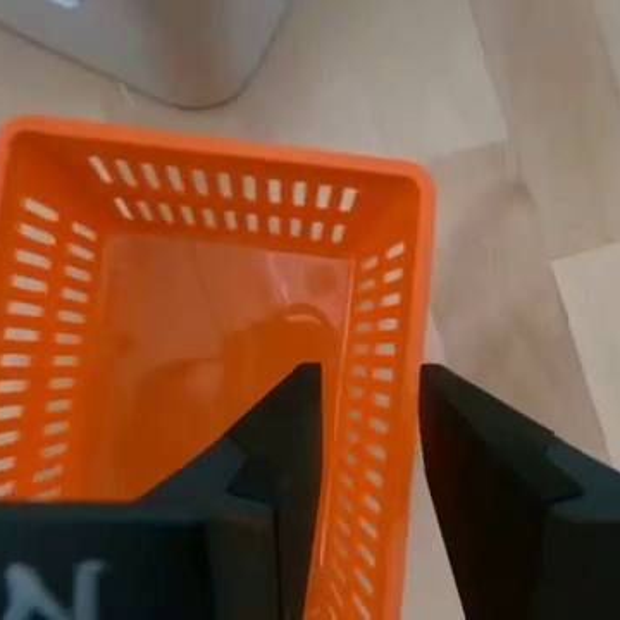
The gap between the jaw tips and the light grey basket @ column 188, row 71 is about 13 centimetres.
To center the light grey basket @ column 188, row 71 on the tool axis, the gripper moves 5 centimetres to the left and 6 centimetres up.
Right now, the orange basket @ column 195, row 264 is 10 centimetres from the gripper tips.
